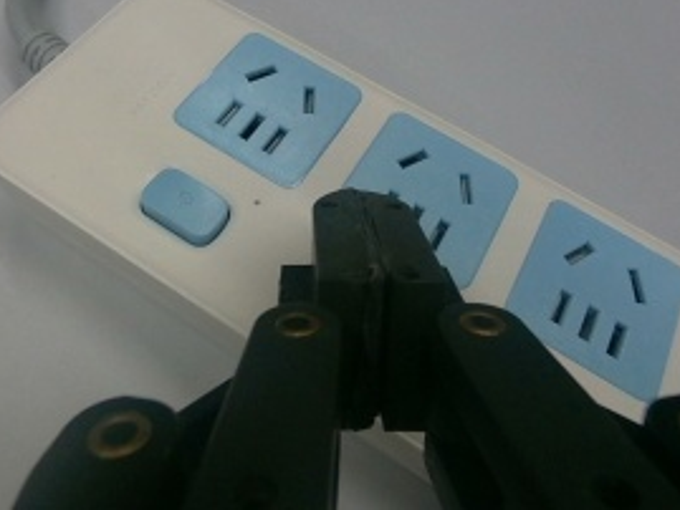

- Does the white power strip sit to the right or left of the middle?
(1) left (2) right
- (1) left
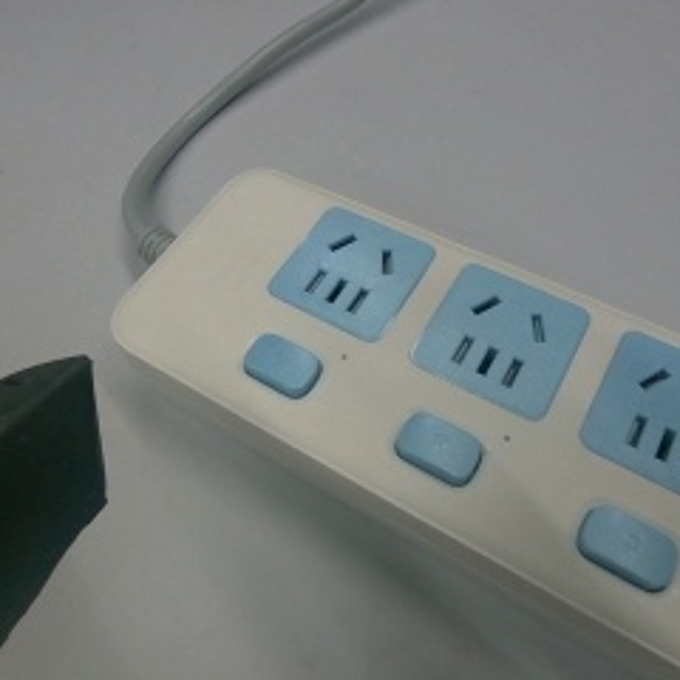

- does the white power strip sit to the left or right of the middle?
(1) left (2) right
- (2) right
